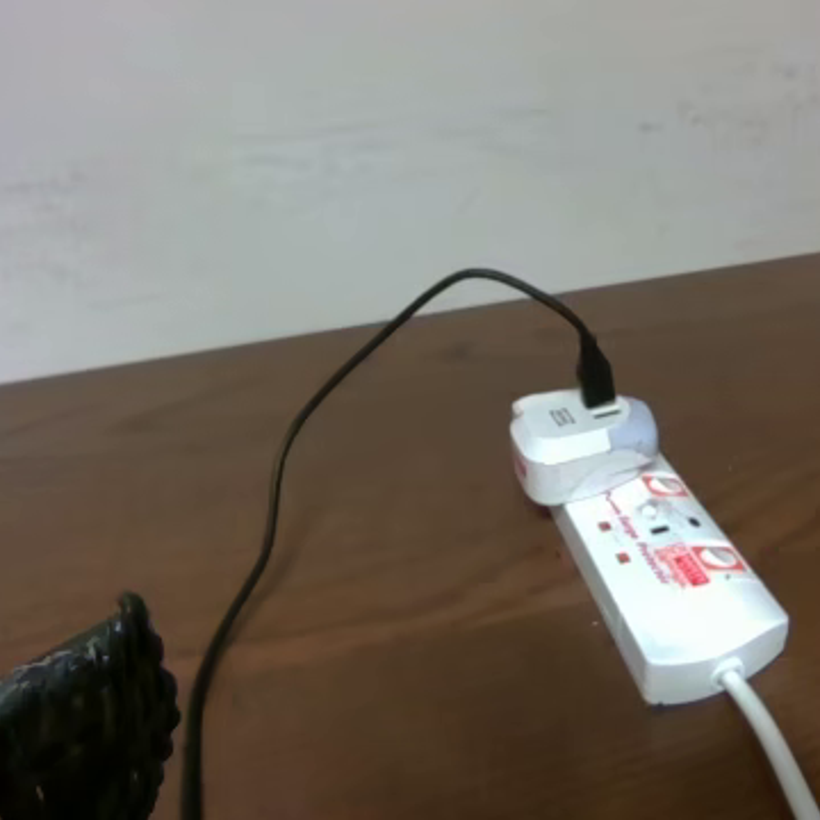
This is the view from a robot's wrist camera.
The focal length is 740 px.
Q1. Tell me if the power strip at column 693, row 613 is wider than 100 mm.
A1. No.

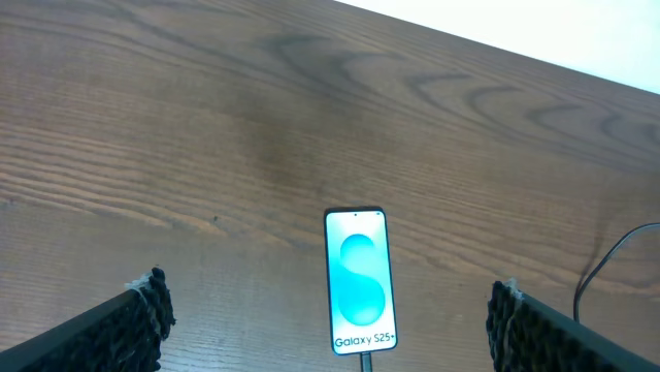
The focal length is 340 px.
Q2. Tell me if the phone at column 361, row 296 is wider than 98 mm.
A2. No.

